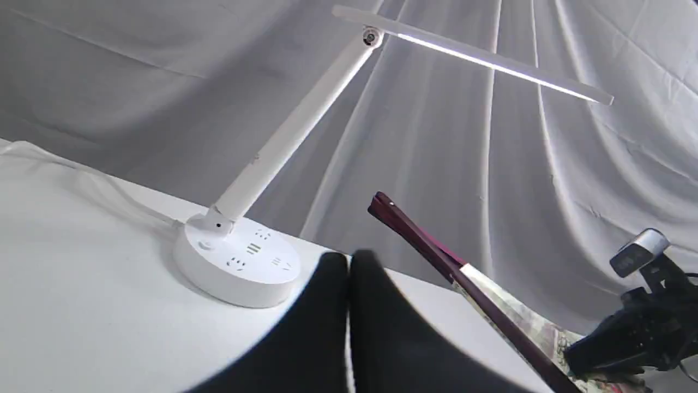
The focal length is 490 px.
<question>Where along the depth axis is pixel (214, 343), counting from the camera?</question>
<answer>Somewhere near 45.4 cm.</answer>
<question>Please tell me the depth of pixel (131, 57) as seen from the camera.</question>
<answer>Looks like 96.2 cm.</answer>
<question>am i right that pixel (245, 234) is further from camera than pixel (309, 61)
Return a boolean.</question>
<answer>false</answer>
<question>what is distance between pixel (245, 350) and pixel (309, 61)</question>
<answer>Estimated: 71.7 cm.</answer>
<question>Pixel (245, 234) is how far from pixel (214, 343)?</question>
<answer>Estimated: 17.0 cm.</answer>
